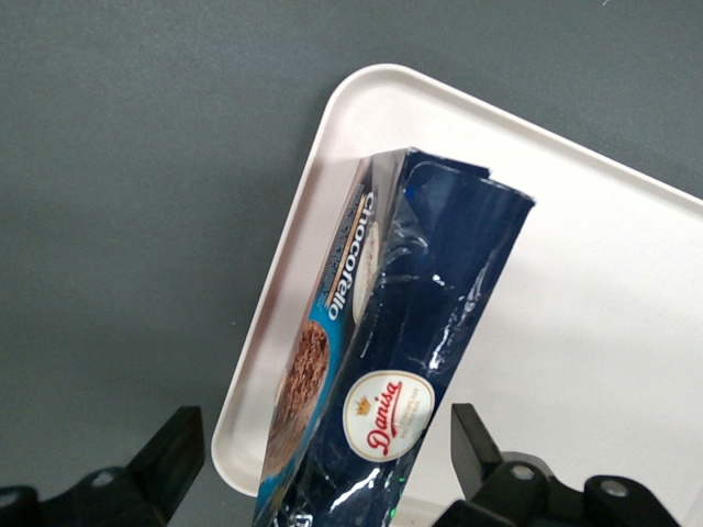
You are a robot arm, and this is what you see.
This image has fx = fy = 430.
[INFO] farther from camera (the spot at (580, 250) vs the cookie box at (411, 329)): spot at (580, 250)
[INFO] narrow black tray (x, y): not visible
[INFO] distance from camera to the spot at (66, 441) (meters): 0.25
[INFO] depth to the spot at (595, 396) (meters): 0.28
[INFO] the tray at (616, 286) depth (from camera) (meters): 0.26
